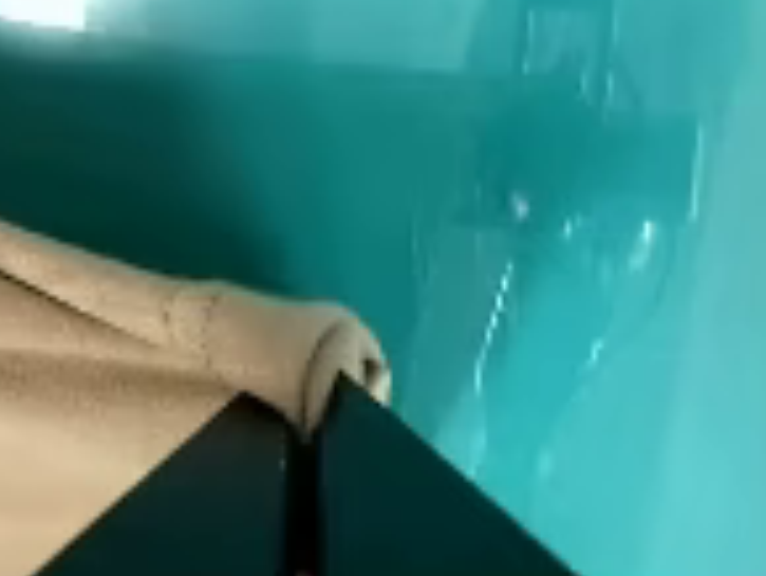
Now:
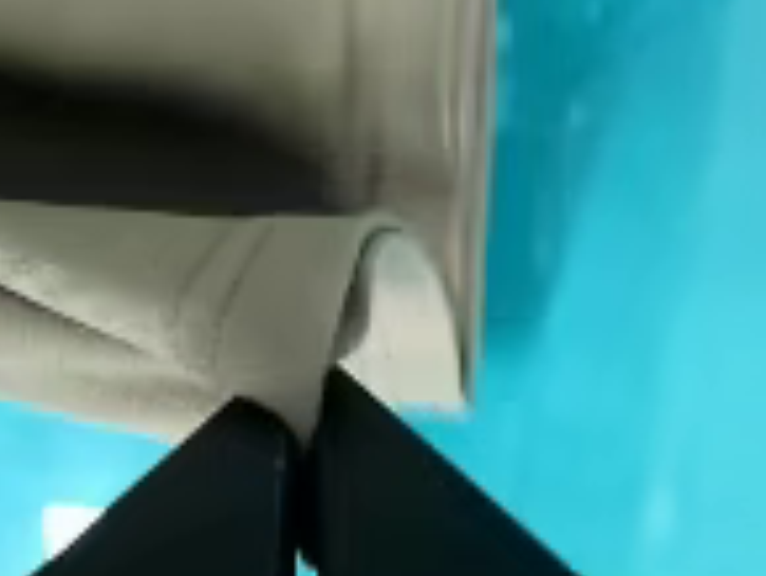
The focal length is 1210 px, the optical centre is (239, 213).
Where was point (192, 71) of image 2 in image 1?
out of view
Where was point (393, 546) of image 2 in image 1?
on the gripper
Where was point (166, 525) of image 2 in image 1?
on the gripper
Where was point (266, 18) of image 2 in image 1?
out of view
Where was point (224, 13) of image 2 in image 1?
out of view
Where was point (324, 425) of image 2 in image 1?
on the gripper
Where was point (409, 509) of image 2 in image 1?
on the gripper
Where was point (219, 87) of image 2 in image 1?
out of view
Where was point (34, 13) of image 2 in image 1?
out of view
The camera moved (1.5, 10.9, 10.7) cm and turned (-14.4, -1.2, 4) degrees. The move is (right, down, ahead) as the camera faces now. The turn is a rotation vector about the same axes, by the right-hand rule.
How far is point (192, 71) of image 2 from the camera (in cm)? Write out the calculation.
Same point in image 1: out of view, so can't triangulate
Estimated depth ≈ 25.4 cm
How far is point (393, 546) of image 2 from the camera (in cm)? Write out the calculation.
Same point in image 1: it moves with the camera, so can't triangulate
Estimated depth ≈ 11.3 cm
